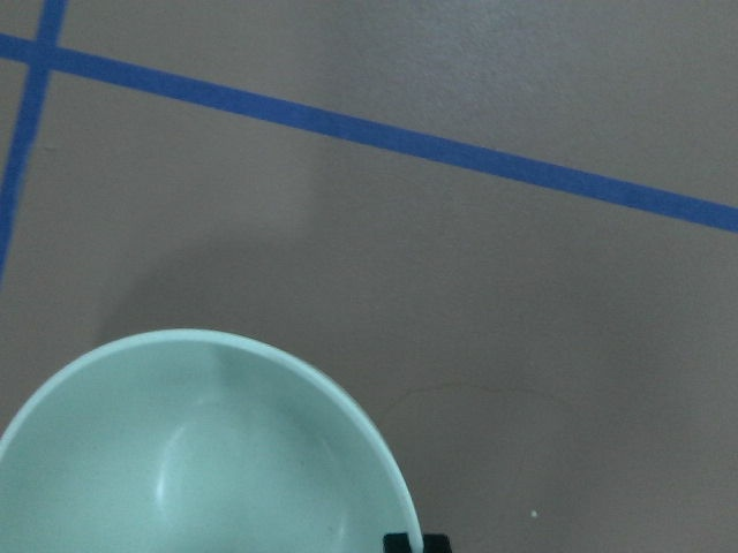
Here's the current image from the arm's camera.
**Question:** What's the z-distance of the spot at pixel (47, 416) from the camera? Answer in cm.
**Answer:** 17.2cm

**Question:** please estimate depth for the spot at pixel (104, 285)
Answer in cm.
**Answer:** 22.6cm

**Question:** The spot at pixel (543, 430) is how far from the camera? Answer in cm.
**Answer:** 22.1cm

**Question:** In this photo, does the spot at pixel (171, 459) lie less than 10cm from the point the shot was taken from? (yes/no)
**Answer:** no

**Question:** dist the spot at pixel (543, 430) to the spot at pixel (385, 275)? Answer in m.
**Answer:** 0.092m

